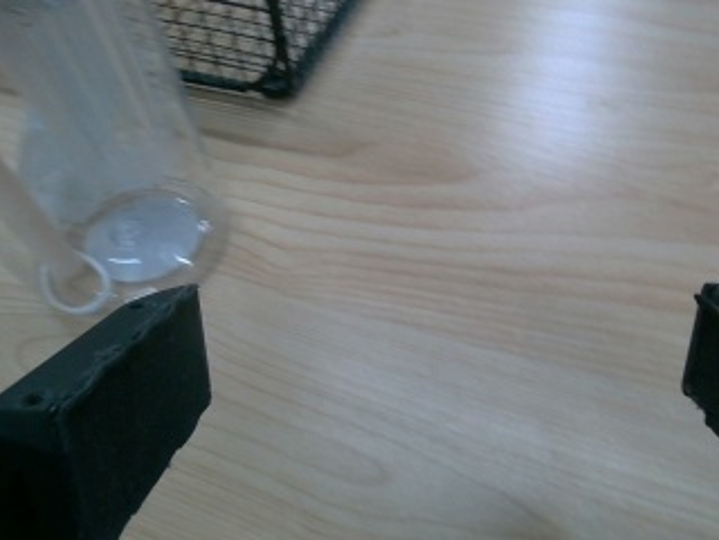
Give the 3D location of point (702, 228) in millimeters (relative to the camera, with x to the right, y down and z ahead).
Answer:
(137, -17, 182)

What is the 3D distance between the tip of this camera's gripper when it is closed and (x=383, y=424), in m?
0.055

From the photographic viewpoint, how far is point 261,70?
0.253m

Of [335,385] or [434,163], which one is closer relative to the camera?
[335,385]

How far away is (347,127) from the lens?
0.227 meters

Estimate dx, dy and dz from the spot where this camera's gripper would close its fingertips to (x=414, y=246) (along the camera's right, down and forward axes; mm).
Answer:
(2, -15, 73)

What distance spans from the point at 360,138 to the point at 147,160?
0.289ft

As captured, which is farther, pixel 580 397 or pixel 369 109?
pixel 369 109

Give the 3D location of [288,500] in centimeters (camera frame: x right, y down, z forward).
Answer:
(-1.9, 6.3, 13.6)

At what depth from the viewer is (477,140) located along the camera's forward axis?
0.715 feet

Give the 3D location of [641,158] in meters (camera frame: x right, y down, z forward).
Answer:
(0.126, -0.050, 0.206)

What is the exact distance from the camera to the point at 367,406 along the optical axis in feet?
0.493

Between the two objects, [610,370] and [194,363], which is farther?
[610,370]

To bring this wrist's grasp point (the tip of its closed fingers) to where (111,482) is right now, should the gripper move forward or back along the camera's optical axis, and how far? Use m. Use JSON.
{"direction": "back", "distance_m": 0.047}

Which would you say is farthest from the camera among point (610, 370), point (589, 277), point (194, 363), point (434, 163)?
point (434, 163)

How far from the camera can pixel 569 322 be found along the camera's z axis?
16.2 centimetres

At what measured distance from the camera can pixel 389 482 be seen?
0.137 meters

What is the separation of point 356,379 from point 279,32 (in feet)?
0.547

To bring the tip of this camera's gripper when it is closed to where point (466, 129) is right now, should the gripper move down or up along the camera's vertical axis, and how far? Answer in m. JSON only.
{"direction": "up", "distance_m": 0.071}

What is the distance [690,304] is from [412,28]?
20.7 cm

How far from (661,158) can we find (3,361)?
0.867 ft

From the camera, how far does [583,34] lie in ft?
0.871

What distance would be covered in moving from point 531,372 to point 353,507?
6.8cm

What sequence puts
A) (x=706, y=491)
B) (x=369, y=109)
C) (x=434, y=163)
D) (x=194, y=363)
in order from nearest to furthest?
(x=194, y=363) < (x=706, y=491) < (x=434, y=163) < (x=369, y=109)

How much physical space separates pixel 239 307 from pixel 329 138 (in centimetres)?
9.2

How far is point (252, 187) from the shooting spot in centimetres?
20.7

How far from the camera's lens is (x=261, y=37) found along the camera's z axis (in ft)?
0.885
